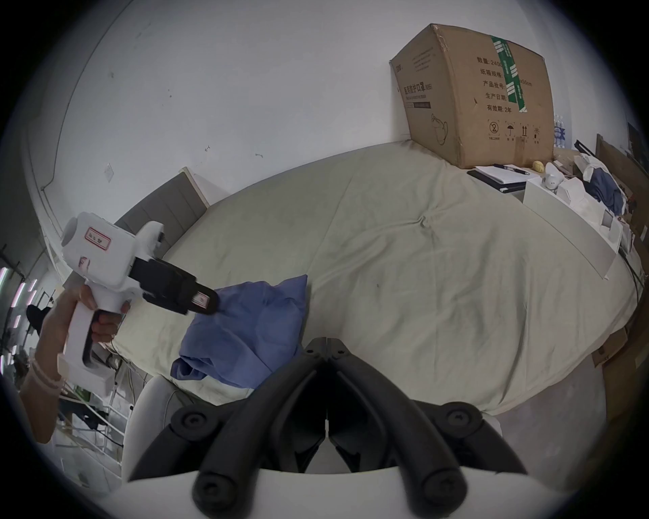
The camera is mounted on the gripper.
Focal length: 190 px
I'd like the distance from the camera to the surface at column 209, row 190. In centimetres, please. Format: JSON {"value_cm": 123.4}
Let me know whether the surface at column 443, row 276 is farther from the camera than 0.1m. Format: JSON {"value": true}
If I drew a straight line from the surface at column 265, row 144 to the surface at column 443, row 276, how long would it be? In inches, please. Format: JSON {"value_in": 46.8}
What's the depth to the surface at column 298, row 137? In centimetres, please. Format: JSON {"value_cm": 98.4}
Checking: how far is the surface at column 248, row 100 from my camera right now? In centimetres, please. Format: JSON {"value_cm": 81.6}
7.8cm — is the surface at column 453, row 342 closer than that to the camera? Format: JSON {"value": false}
